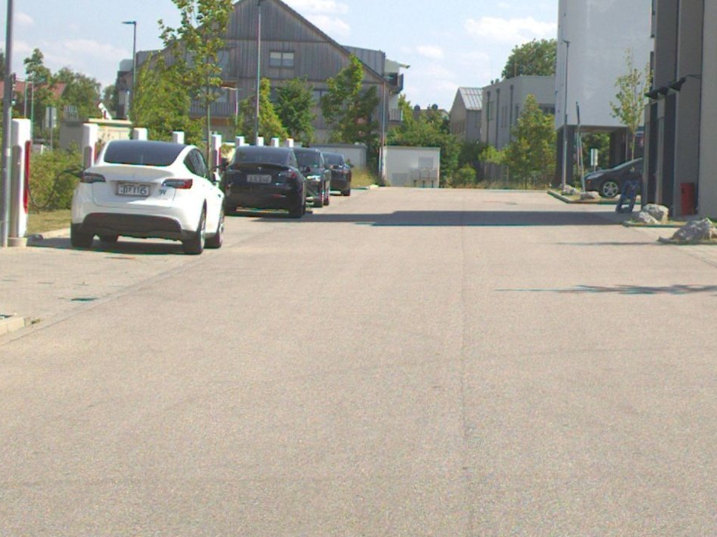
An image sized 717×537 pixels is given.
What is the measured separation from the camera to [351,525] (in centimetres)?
1068

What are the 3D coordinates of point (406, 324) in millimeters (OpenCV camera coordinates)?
(417, 479, 22570)

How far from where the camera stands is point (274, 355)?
1910cm

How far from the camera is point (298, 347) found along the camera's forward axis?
19896 millimetres

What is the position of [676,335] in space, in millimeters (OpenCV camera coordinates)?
(2566, 535, 21067)

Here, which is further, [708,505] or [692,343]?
[692,343]

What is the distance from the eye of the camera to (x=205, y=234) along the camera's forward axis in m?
38.1

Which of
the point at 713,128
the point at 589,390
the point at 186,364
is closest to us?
the point at 589,390

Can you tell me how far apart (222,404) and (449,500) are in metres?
4.39

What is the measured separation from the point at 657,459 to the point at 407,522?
2420 mm

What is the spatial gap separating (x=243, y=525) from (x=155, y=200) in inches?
1075

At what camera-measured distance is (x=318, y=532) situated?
10.4 metres

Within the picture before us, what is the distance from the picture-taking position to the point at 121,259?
34954mm

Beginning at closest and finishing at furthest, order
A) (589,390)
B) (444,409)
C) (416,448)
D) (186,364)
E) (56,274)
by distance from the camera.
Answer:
(416,448) → (444,409) → (589,390) → (186,364) → (56,274)

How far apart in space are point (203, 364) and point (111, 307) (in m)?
6.99

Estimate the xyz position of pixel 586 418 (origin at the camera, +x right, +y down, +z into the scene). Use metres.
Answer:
(1.26, 0.83, 14.49)

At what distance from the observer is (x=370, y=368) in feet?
58.7

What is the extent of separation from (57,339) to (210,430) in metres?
6.90

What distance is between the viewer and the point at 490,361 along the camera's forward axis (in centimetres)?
1858

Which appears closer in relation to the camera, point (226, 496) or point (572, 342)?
point (226, 496)

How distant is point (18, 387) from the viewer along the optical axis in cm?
1674

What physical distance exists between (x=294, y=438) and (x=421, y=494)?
2.07 metres
